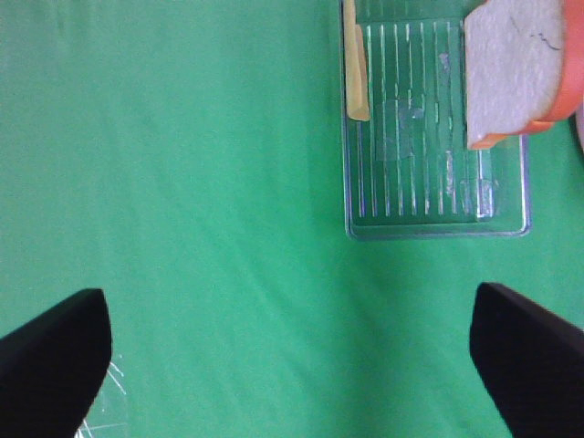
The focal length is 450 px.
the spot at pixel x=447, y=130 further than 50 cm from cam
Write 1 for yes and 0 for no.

0

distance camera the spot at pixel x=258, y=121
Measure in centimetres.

38.4

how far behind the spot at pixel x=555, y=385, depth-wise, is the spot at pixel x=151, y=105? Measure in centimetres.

29.7

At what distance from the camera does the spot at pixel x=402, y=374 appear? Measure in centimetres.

38.1

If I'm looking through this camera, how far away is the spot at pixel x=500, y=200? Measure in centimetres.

37.8

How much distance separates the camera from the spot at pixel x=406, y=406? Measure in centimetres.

38.2

